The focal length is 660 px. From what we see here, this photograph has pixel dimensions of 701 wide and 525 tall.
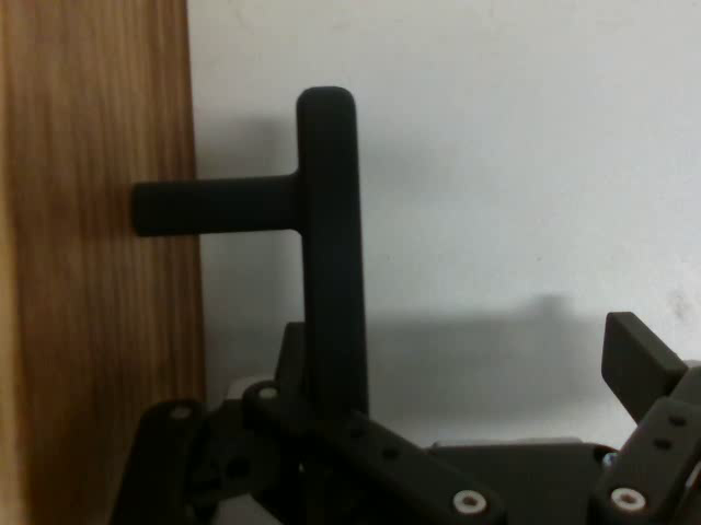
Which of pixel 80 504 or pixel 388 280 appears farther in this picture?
pixel 388 280

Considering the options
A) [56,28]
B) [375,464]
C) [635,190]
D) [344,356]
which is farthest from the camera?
[635,190]

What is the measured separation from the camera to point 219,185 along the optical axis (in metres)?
0.17

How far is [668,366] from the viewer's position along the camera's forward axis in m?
0.15

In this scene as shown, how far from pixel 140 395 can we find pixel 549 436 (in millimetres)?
133

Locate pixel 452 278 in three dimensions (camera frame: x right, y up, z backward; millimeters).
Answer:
(35, -6, -225)

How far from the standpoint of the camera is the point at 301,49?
0.23m

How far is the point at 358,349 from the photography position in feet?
0.51

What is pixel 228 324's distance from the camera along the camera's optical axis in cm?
23.1

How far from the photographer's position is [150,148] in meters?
0.19

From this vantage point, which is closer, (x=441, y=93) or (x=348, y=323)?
(x=348, y=323)

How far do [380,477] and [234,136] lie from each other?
0.16 m

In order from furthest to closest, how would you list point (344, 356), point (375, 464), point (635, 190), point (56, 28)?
point (635, 190) → point (344, 356) → point (56, 28) → point (375, 464)

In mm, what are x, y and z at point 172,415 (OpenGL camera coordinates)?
(-34, -30, -128)

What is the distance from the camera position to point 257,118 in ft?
0.76

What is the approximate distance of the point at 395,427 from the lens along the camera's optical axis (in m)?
0.23

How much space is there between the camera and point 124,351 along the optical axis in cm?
16.3

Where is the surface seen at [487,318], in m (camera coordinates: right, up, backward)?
(0.046, -0.019, -0.224)

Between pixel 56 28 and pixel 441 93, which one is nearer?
pixel 56 28

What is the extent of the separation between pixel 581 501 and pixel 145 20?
0.547ft

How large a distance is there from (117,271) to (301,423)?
67 mm

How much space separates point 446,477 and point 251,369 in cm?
13.9
